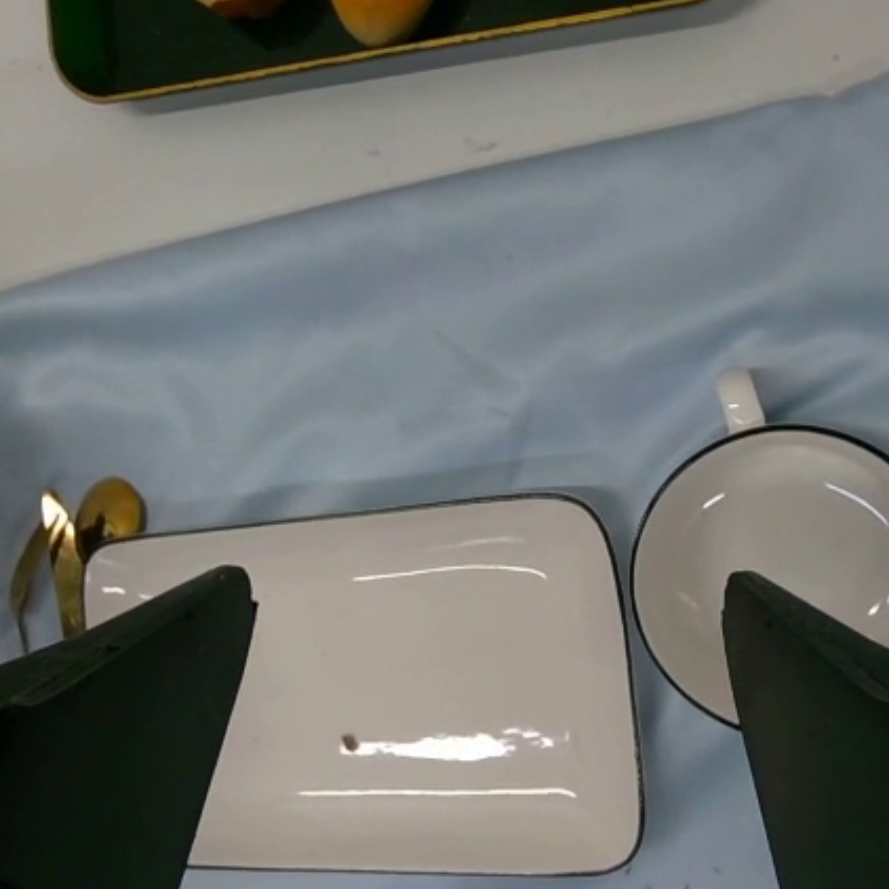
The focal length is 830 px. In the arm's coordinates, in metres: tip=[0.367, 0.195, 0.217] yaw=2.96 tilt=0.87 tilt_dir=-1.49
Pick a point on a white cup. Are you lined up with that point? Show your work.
White cup: at (805, 563)
Spot straight below the gripper: (644, 510)
Offset right in the image ≈ 0.062 m
Offset up in the image ≈ -0.018 m
Image right, in the arm's axes = (cos(yaw), sin(yaw)) = (cos(2.96), sin(2.96)) = (-0.984, 0.181)
Image up, in the arm's axes = (-sin(yaw), cos(yaw)) = (-0.181, -0.984)
Move = offset right × image right + offset up × image up = 0.062 × (-0.984, 0.181) + (-0.018) × (-0.181, -0.984) = (-0.058, 0.029) m
New position = tip + move = (0.367, 0.195) + (-0.058, 0.029) = (0.309, 0.224) m
Distance to move = √((-0.058)² + 0.029²) = 0.065 m
Lined up (within 0.02 m)? 0.065 ≥ 0.02, so no
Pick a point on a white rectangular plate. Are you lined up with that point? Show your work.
White rectangular plate: at (392, 700)
Spot straight below the gripper: (644, 510)
Offset right in the image ≈ -0.107 m
Offset up in the image ≈ -0.086 m
Image right, in the arm's axes = (cos(yaw), sin(yaw)) = (cos(2.96), sin(2.96)) = (-0.984, 0.181)
Image up, in the arm's axes = (-sin(yaw), cos(yaw)) = (-0.181, -0.984)
Move = offset right × image right + offset up × image up = -0.107 × (-0.984, 0.181) + (-0.086) × (-0.181, -0.984) = (0.121, 0.065) m
New position = tip + move = (0.367, 0.195) + (0.121, 0.065) = (0.488, 0.260) m
Distance to move = √(0.121² + 0.065²) = 0.137 m
Lined up (within 0.02 m)? 0.137 ≥ 0.02, so no
